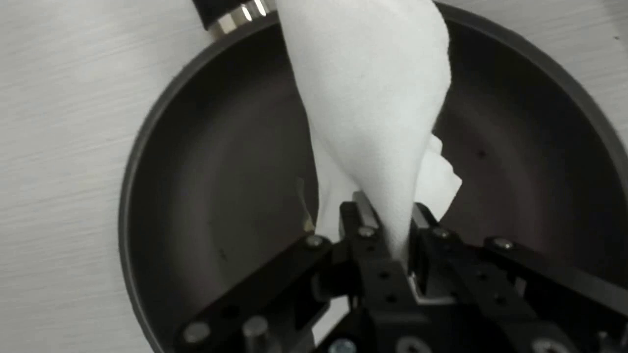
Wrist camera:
What's the camera's distance to the towel at x=368, y=83? Answer: 13.6 cm
From where this photo was taken, how far away is the pan at x=235, y=157? Answer: 27.5 cm
I need to know: is the surface at x=252, y=237 nearer the camera than the surface at x=528, y=315 is? Answer: no
Order the surface at x=537, y=140 and the surface at x=351, y=117 by distance to the camera: which is closest? Answer: the surface at x=351, y=117
Okay, the surface at x=248, y=87 versus the surface at x=390, y=292: which one's closer to the camera? Answer: the surface at x=390, y=292
Is the separation between the surface at x=363, y=236 and the camera under 22 cm? Answer: yes
